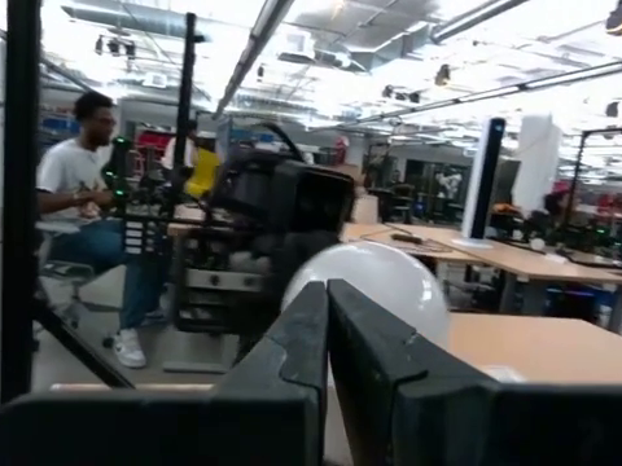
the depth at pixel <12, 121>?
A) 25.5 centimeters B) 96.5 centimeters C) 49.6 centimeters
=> C)
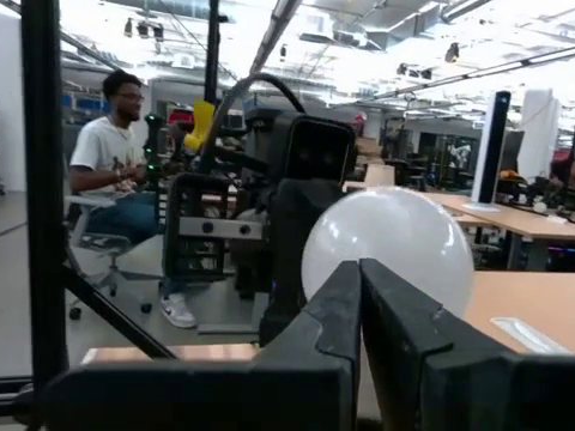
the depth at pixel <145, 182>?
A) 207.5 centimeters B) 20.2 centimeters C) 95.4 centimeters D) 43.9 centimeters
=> A)
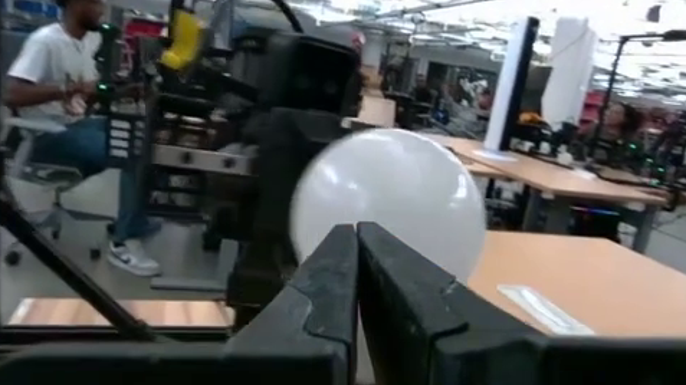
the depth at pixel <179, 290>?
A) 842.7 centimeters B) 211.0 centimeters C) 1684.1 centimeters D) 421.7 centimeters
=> B)
